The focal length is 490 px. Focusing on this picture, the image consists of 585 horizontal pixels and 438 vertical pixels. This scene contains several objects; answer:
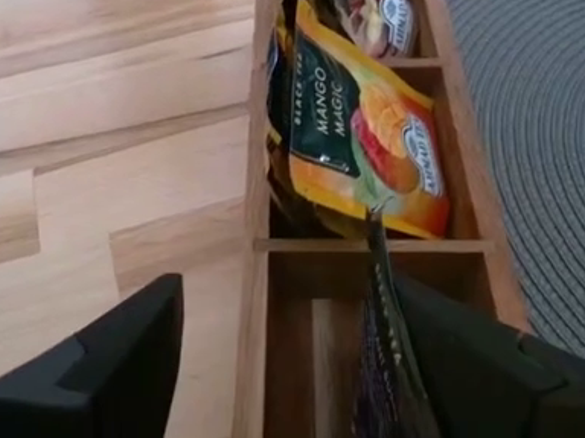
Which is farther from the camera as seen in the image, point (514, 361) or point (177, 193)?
point (177, 193)

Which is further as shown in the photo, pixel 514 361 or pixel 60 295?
pixel 60 295

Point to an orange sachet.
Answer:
[360, 133]

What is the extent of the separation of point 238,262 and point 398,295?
11.0 centimetres

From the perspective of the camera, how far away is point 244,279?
0.470 feet

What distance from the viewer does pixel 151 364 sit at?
0.260ft

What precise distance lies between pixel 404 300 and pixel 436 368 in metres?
0.015

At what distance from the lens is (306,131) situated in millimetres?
137

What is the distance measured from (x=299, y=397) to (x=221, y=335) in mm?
38

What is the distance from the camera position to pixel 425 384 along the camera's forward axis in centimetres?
8.9

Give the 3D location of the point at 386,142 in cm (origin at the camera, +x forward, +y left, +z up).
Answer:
(15.8, -2.9, 2.4)

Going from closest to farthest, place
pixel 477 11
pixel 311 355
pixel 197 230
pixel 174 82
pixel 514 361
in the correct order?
pixel 514 361 → pixel 311 355 → pixel 197 230 → pixel 174 82 → pixel 477 11

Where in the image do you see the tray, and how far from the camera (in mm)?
(317, 376), 172 mm

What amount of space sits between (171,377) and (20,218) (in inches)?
6.03

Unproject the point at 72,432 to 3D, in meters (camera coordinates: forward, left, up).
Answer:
(0.051, 0.024, -0.023)

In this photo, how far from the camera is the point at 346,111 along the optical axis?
149 mm

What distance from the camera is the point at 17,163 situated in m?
0.222

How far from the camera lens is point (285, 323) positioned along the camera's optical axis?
17.7 centimetres

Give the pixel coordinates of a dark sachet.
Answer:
(377,353)

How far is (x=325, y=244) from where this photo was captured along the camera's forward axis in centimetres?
14.7
